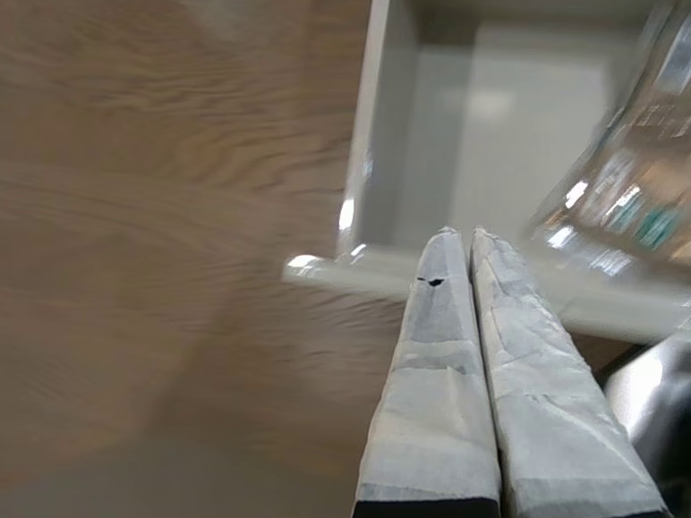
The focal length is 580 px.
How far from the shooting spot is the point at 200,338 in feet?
3.992

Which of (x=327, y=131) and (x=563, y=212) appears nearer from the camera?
(x=563, y=212)

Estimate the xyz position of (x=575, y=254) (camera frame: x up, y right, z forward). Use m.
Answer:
(0.005, 0.238, 0.580)

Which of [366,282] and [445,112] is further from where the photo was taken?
[445,112]

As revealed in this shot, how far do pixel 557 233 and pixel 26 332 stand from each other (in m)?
1.211

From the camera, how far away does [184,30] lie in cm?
124.6

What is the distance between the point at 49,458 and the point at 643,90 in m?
1.336

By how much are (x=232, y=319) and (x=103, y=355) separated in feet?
1.020

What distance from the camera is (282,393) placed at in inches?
45.45

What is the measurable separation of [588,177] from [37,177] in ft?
3.952

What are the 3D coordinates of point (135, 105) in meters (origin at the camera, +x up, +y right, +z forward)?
(0.319, -0.430, 1.281)

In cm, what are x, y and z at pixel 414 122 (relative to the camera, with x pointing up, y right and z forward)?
(15.7, 8.1, 67.0)

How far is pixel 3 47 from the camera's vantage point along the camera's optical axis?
1.398 m

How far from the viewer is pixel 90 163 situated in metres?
1.315

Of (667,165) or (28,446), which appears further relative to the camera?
(28,446)

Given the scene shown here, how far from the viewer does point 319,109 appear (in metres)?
1.148

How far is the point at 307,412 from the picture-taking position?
113.6 centimetres

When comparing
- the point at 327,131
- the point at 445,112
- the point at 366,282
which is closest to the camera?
the point at 366,282

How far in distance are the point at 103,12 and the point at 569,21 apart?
1.064 metres

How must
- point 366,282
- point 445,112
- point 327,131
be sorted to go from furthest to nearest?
point 327,131 → point 445,112 → point 366,282

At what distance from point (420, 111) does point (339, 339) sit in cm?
56.3

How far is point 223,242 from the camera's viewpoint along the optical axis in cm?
120.6

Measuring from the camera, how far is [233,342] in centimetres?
119.2
